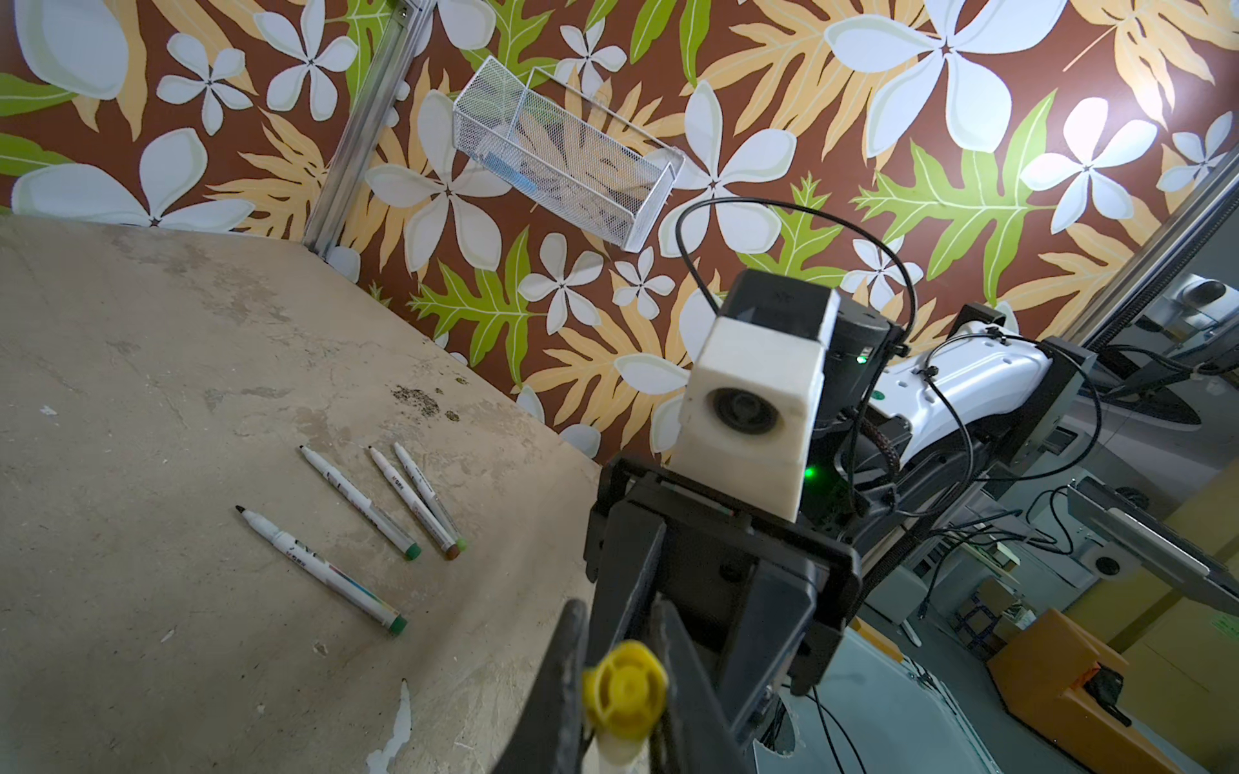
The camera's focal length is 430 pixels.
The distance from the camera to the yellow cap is 7 cm.
